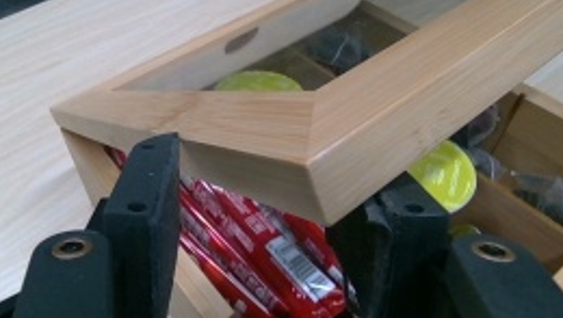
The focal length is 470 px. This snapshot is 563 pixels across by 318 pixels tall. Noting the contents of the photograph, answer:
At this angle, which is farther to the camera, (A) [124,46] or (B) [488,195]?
(A) [124,46]

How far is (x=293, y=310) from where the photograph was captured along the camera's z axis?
20.9 cm

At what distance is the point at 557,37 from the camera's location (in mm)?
122

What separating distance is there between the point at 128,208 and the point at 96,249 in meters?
0.010

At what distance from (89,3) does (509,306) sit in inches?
20.27

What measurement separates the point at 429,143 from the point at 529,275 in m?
0.036

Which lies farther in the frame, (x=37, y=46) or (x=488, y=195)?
(x=37, y=46)

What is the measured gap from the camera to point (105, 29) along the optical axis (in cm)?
44.8

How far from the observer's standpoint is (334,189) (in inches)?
3.28

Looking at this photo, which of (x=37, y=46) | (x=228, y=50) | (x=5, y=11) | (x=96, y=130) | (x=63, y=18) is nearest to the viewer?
(x=96, y=130)

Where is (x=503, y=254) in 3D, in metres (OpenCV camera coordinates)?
(0.031, 0.014, 0.072)

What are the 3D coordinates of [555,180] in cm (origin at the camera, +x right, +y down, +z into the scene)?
(14.4, 1.1, 27.2)

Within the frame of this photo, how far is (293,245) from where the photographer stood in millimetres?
224

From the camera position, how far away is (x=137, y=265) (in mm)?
74

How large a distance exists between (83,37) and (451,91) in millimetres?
423

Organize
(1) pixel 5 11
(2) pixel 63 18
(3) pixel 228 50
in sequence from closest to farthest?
1. (3) pixel 228 50
2. (2) pixel 63 18
3. (1) pixel 5 11

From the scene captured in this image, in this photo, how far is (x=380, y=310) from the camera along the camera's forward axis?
0.079 meters

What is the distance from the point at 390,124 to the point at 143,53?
37.6 centimetres

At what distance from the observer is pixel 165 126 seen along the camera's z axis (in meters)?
0.141

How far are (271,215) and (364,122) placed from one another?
5.90 inches

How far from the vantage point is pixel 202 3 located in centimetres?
48.3

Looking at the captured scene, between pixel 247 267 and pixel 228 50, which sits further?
pixel 228 50

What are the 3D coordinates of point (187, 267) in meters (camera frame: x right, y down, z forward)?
(-0.041, 0.047, 0.202)
